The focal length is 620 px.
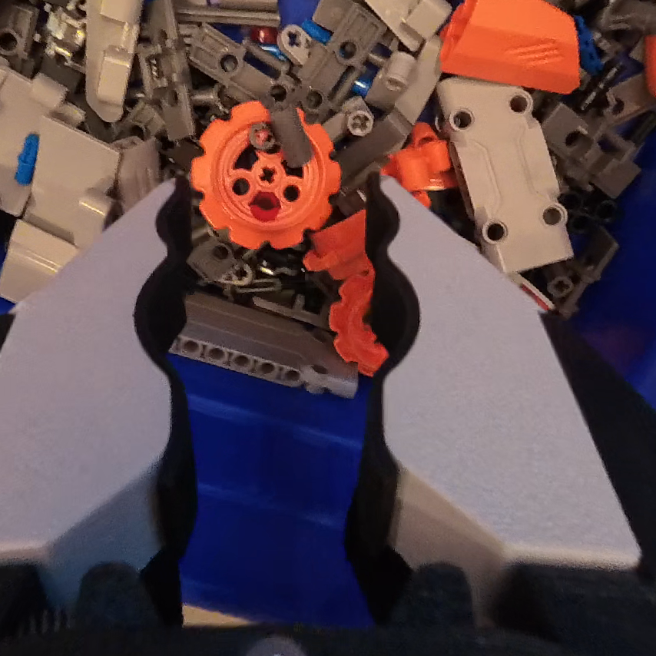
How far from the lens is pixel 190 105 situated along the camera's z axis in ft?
0.538

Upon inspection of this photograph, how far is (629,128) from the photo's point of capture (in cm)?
18.3

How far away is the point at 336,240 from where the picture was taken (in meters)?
0.173

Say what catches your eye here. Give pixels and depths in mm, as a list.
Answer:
- orange gear wheel [261,173]: 160 mm

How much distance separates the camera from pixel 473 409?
0.265 feet
